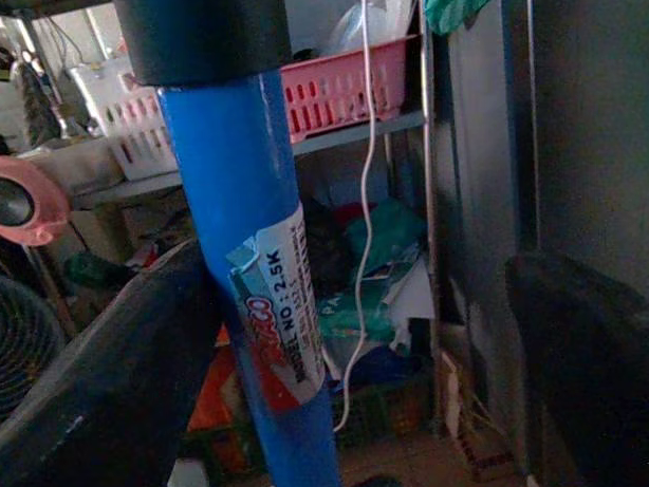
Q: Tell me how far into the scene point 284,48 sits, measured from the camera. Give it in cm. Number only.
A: 7.1
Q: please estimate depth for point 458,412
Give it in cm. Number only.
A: 100.0
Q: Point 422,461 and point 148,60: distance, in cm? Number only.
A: 117.4
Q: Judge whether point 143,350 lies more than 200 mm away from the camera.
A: nope
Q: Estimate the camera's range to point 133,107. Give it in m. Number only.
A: 0.713
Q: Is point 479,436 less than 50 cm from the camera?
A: nope
